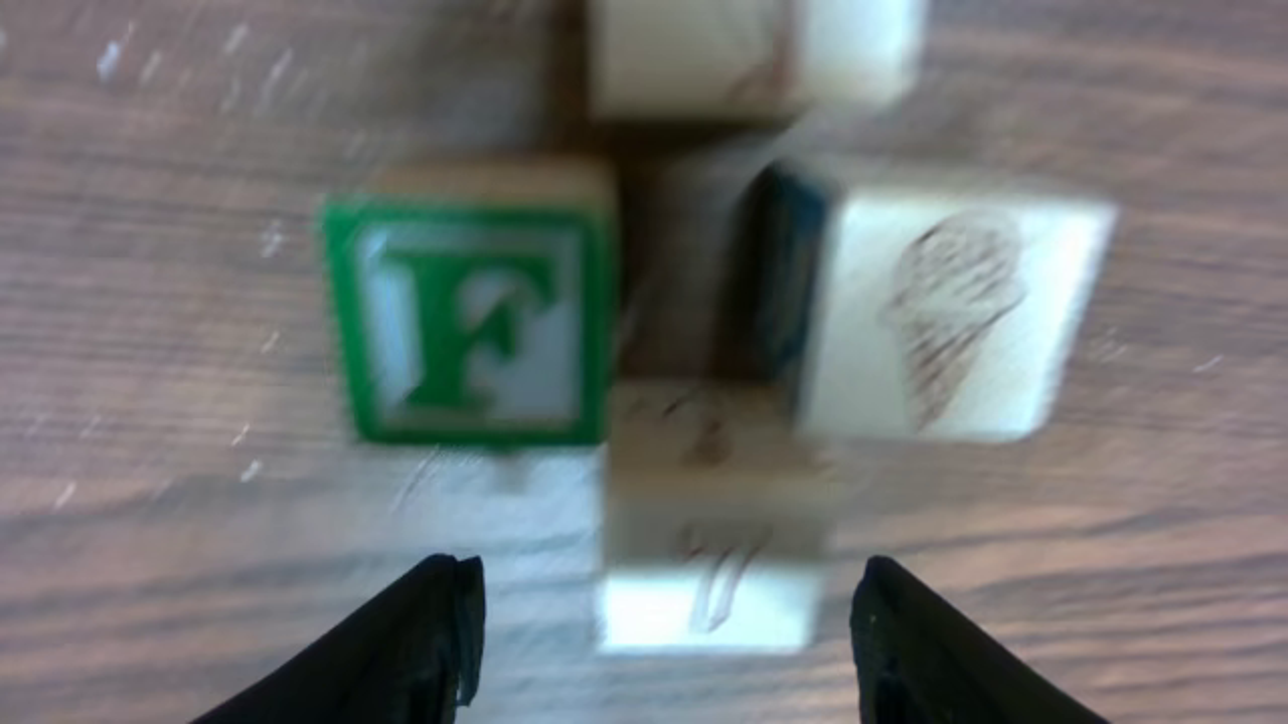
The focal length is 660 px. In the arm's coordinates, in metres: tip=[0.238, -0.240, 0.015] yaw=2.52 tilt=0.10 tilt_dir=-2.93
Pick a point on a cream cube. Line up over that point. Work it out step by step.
Cream cube: at (936, 260)
Spot straight below the gripper: (640, 595)
Error right in the picture ≈ 0.032 m
Error up in the picture ≈ 0.051 m
Picture right, in the arm's axes = (cos(yaw), sin(yaw)) = (cos(2.52), sin(2.52)) = (-0.813, 0.582)
Picture up, in the arm's axes = (-sin(yaw), cos(yaw)) = (-0.582, -0.813)
Move = error right × picture right + error up × picture up = 0.032 × (-0.813, 0.582) + 0.051 × (-0.582, -0.813) = (-0.056, -0.023) m
Target = tip + move = (0.238, -0.240) + (-0.056, -0.023) = (0.182, -0.263) m
Distance to move = √((-0.056)² + (-0.023)²) = 0.061 m
Lined up before moving (within 0.02 m)? 0.061 ≥ 0.02, so no
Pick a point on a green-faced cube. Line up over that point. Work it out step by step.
Green-faced cube: at (471, 268)
Spot straight below the gripper: (640, 595)
Error right in the picture ≈ -0.018 m
Error up in the picture ≈ 0.051 m
Picture right, in the arm's axes = (cos(yaw), sin(yaw)) = (cos(2.52), sin(2.52)) = (-0.813, 0.582)
Picture up, in the arm's axes = (-sin(yaw), cos(yaw)) = (-0.582, -0.813)
Move = error right × picture right + error up × picture up = -0.018 × (-0.813, 0.582) + 0.051 × (-0.582, -0.813) = (-0.015, -0.052) m
Target = tip + move = (0.238, -0.240) + (-0.015, -0.052) = (0.223, -0.292) m
Distance to move = √((-0.015)² + (-0.052)²) = 0.054 m
Lined up before moving (within 0.02 m)? 0.054 ≥ 0.02, so no
